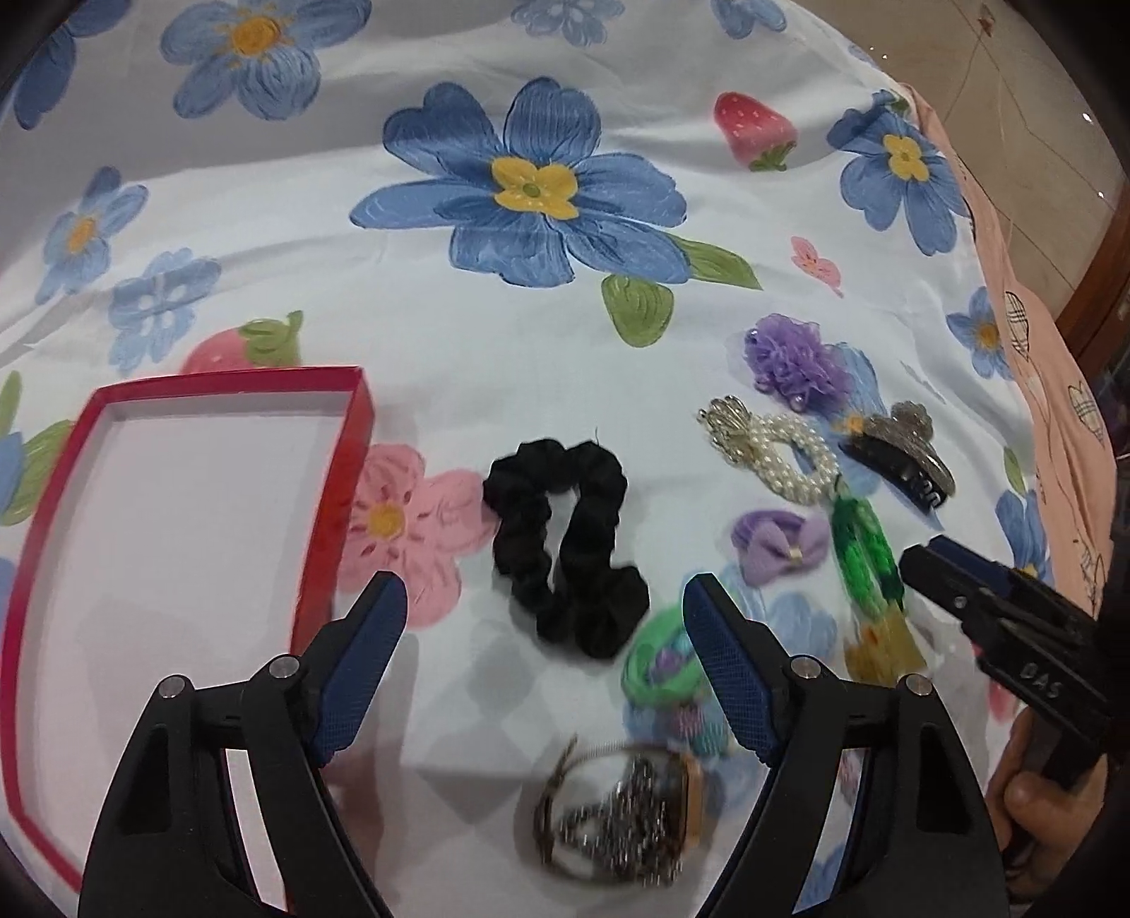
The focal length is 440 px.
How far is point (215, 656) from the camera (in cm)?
12.5
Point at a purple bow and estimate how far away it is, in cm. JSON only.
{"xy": [775, 543], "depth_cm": 17.0}
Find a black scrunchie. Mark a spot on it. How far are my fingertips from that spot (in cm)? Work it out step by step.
Where the fingertips would meet: at (544, 577), depth ≈ 13.1 cm
Black scrunchie: at (598, 604), depth ≈ 14.6 cm
Forward = object depth − fingertip depth = 14.6 − 13.1 = 1.5 cm
Right of the fingertips ≈ 1.9 cm
Down from the fingertips ≈ 1.4 cm
Total distance = √(forward² + right² + down²) = √(1.5² + 1.9² + 1.4²) = 2.8 cm
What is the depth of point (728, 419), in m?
0.224
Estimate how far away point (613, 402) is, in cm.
21.6
